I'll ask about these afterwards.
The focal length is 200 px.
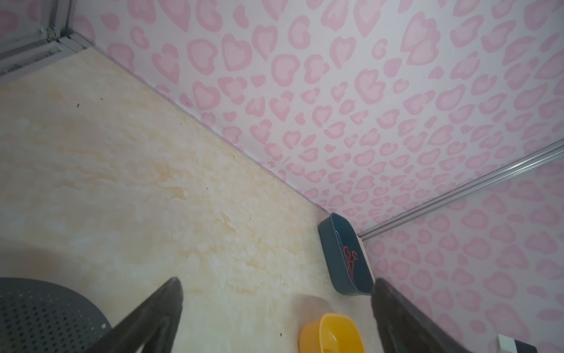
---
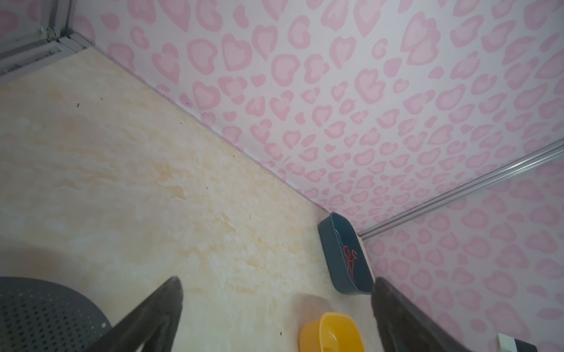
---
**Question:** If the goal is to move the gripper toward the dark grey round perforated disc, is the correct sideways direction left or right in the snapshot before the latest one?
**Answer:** left

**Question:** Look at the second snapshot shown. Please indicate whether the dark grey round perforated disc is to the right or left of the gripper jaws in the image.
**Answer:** left

